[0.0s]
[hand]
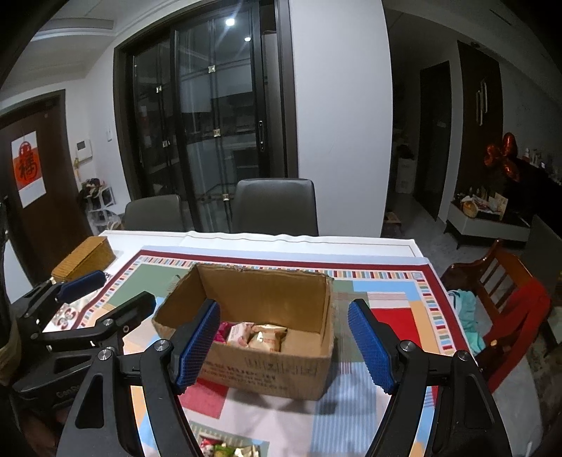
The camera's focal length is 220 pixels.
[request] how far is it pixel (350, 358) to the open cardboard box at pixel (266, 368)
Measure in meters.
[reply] 0.188
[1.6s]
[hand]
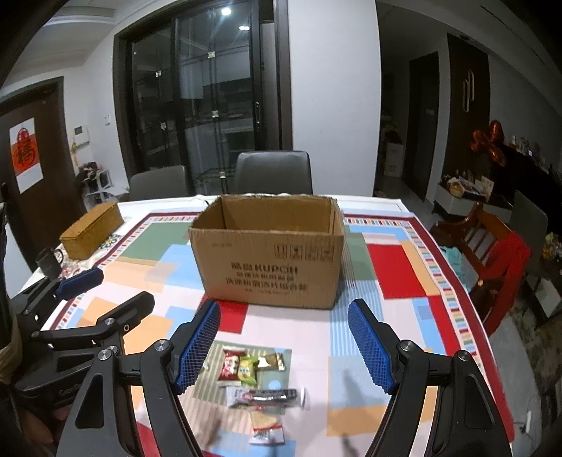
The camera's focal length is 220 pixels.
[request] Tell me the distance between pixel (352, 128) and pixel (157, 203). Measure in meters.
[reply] 1.225
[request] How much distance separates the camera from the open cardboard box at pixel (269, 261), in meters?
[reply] 0.309
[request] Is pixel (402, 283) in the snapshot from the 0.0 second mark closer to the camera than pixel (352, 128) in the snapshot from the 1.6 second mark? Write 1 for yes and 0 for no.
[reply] 1
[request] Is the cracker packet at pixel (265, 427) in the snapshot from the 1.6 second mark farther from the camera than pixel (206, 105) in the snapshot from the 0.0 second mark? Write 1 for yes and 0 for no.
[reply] 0
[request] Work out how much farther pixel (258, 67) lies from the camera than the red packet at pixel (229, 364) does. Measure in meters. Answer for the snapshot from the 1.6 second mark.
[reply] 0.856
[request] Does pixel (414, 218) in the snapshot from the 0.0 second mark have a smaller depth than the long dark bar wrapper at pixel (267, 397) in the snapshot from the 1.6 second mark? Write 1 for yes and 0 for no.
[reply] 0
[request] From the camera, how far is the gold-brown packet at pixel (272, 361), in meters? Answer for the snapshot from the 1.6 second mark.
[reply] 0.276
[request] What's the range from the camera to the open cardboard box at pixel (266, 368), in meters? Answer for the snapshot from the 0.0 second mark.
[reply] 0.220
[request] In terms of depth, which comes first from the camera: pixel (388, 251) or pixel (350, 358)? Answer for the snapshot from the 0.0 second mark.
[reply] pixel (350, 358)
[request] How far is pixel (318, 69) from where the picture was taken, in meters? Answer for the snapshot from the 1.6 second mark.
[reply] 1.031
